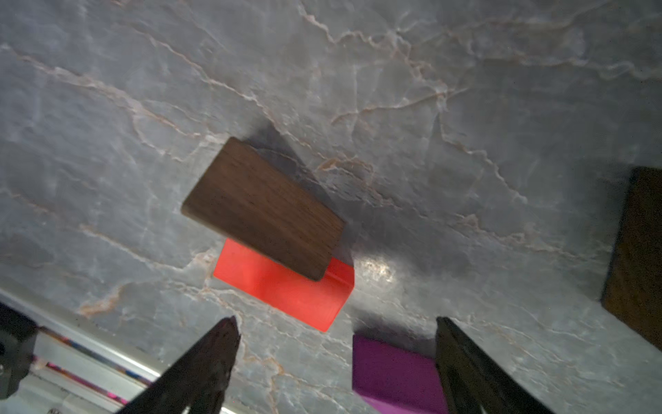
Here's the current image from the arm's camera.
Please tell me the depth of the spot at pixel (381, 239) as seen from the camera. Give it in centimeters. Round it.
11 cm

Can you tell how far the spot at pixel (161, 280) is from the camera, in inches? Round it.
5 in

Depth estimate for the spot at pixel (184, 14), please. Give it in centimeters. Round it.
9 cm

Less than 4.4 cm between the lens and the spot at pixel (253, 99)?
nope

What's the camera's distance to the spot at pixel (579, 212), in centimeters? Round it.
10 cm

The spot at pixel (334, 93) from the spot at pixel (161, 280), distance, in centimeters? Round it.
13 cm

